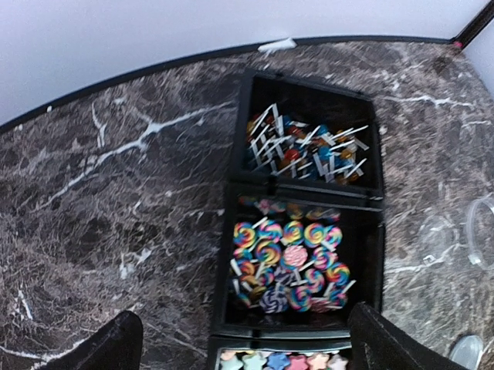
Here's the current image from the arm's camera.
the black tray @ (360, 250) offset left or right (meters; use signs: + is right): 0.130
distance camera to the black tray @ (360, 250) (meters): 0.268
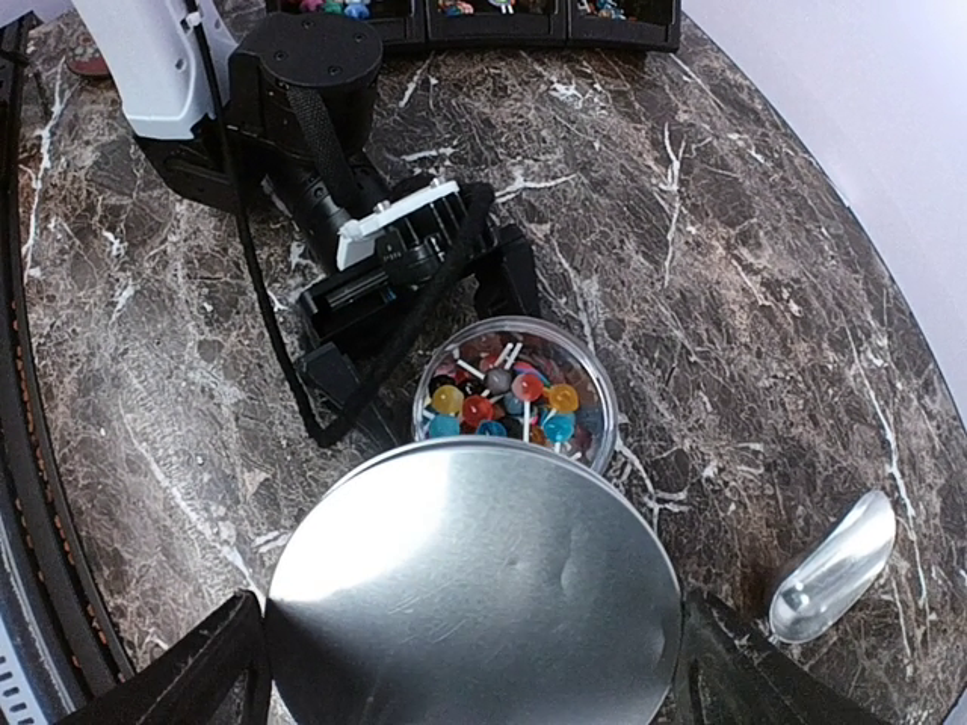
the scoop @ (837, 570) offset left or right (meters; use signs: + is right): 0.230
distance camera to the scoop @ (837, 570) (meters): 0.250
